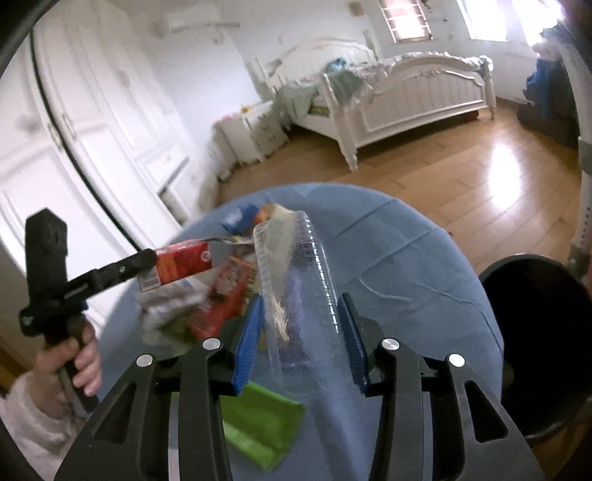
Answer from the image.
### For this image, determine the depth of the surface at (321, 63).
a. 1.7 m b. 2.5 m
b

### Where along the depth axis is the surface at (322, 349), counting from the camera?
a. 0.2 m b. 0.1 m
b

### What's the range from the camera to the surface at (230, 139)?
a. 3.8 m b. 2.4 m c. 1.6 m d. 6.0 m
b

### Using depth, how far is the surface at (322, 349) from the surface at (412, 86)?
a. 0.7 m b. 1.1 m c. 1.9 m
c

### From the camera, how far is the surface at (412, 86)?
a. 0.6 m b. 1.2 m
b

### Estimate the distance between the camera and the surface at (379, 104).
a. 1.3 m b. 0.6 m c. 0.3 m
a

